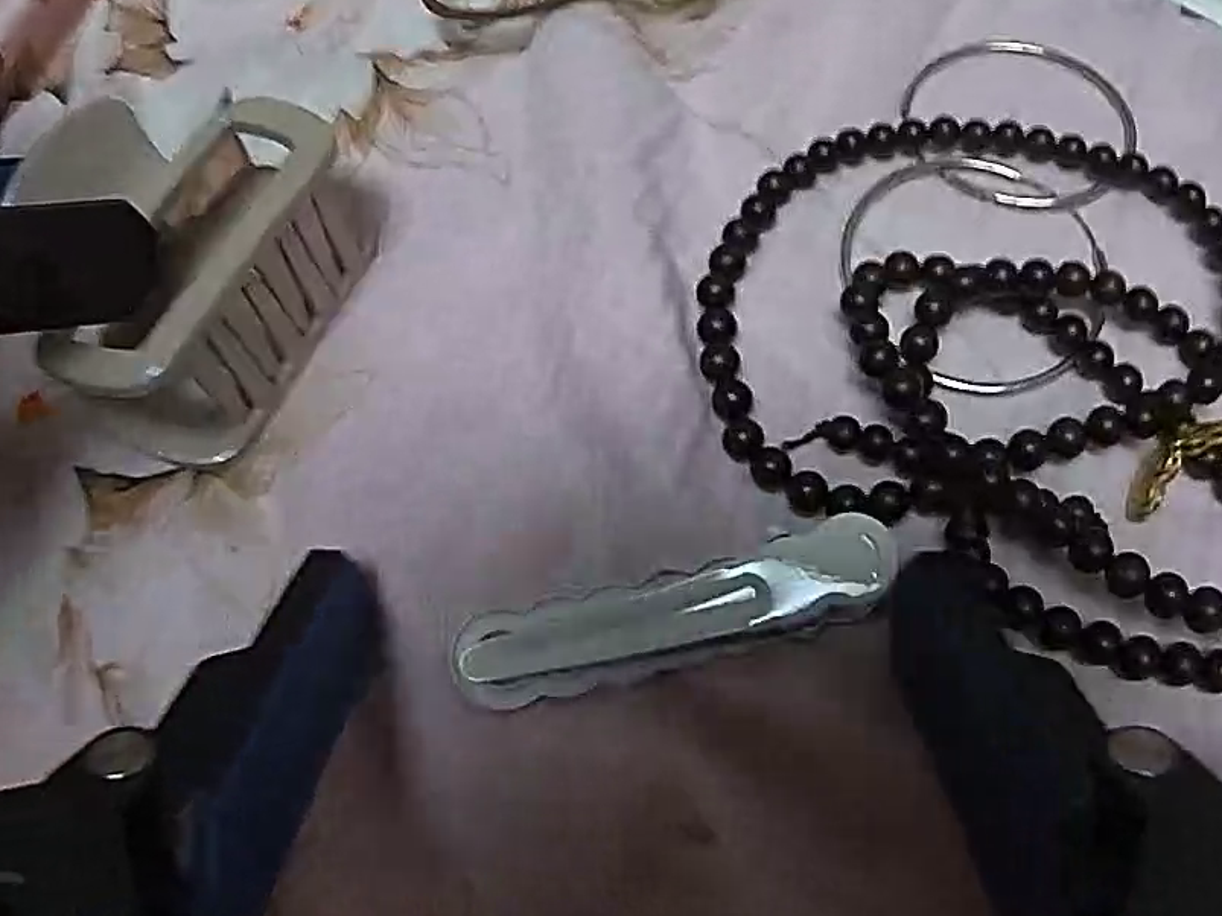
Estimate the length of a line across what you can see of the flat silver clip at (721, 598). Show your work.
True span: about 5.9 cm
Edges: (452, 672), (899, 550)
Apparent span = sqrt((899 - 452)^2 + (672 - 550)^2) = 463 px
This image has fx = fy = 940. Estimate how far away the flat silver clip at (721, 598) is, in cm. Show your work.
Depth = focal length * true span / apparent span = 940 * 5.9 / 463 = 12.0 cm
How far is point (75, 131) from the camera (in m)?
0.142
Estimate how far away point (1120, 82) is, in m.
0.158
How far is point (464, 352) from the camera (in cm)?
14.5
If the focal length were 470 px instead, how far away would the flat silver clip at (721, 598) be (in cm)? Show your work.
Depth = focal length * true span / apparent span = 470 * 5.9 / 463 = 6.0 cm
